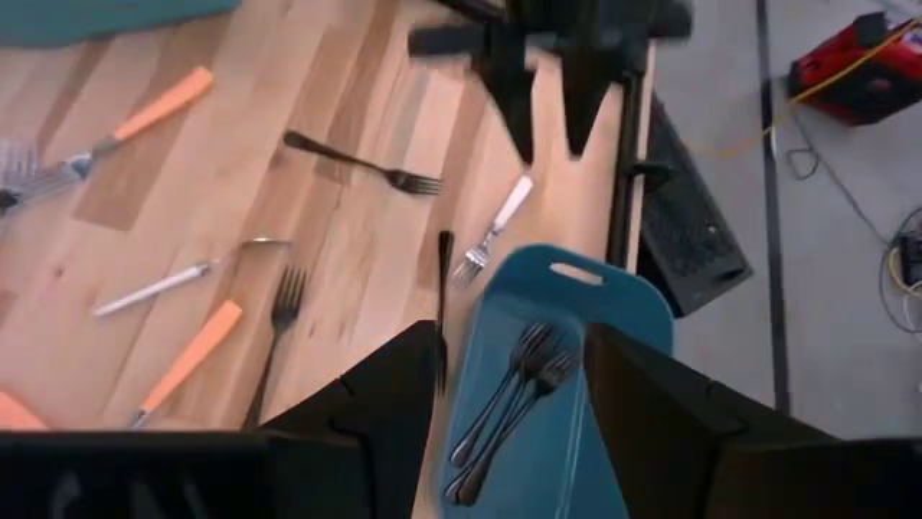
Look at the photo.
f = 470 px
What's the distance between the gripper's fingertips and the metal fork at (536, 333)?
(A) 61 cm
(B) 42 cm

B

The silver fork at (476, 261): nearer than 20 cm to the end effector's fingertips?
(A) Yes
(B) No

B

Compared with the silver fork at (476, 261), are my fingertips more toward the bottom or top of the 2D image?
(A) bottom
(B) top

A

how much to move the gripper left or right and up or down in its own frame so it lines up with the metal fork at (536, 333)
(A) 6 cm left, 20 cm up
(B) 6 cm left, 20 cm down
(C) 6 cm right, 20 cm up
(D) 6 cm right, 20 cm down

D

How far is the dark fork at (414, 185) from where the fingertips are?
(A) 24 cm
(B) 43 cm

B

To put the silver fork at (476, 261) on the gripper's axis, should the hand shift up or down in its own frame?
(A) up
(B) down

B

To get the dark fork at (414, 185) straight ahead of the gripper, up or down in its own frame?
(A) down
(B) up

A

